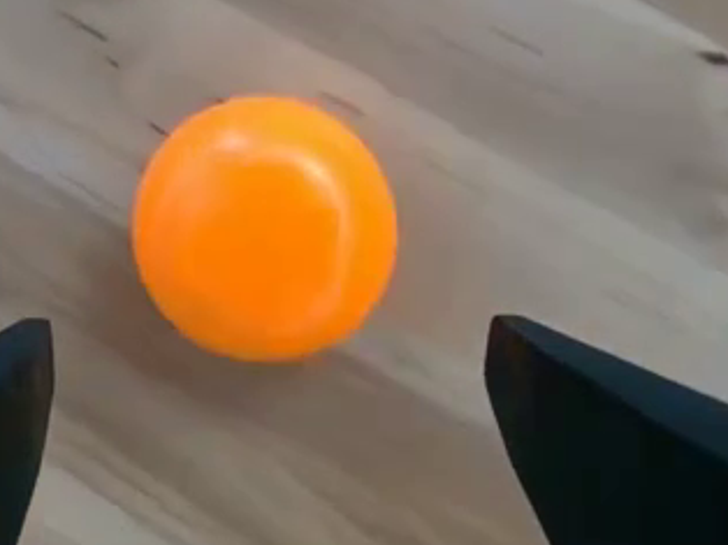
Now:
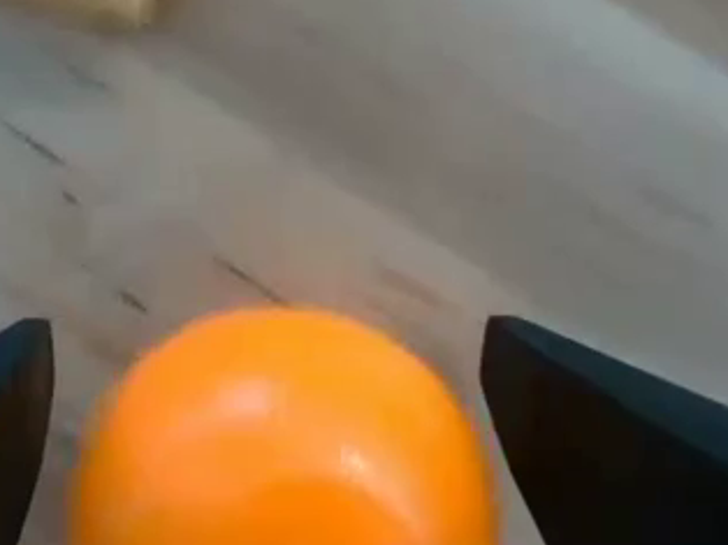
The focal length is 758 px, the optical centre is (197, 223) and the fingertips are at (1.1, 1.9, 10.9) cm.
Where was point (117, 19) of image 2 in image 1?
out of view
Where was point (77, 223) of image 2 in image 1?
[117, 79]
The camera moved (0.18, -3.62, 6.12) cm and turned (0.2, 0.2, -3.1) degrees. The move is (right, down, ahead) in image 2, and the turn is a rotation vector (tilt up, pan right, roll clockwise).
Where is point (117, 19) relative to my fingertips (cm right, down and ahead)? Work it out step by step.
Match in image 1: out of view, so can't triangulate
Depth by eye ≈ 12.5 cm
Right of the camera = (x − centre x) × depth ÷ focal length = (117 − 197) × 12.5 ÷ 758 = -1.3 cm
Down from the camera = (y − centre y) × depth ÷ focal length = (19 − 223) × 12.5 ÷ 758 = -3.4 cm
From the fingertips = (right, down, depth) − fingertips = (-1.3, -3.4, 12.5) − (1.1, 1.9, 10.9) = (-2.4, -5.3, 1.6) cm
If I closed now, would that point be between the fingertips? no
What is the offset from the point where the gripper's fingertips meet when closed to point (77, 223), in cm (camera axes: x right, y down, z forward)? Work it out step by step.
Match in image 1: (117, 79)
Lens distortion: small
With the camera's turn undone = (117, 79) rotated by (-0.2, -0.2, 3.1) degrees = (122, 78)
Parallax in y = 78 − 223 = -145 px
Pixels from centre = 78 − 223 = -145 px
Depth = (focal length × move down − pixels from centre × move ahead) ÷ parallax = (758 × (-3.62) − (-145) × 6.12) ÷ (-145) = (-2743.96 − (-887.4)) ÷ (-145) = -1856.56 ÷ (-145) = 12.8 cm
Right of the camera = (x − centre x) × depth ÷ focal length = (77 − 197) × 12.8 ÷ 758 = -2.0 cm
Down from the camera = (y − centre y) × depth ÷ focal length = (223 − 223) × 12.8 ÷ 758 = 0.0 cm
From the fingertips = (right, down, depth) − fingertips = (-2.0, 0.0, 12.8) − (1.1, 1.9, 10.9) = (-3.1, -1.9, 1.9) cm
If I closed now, would that point be between the fingertips? no
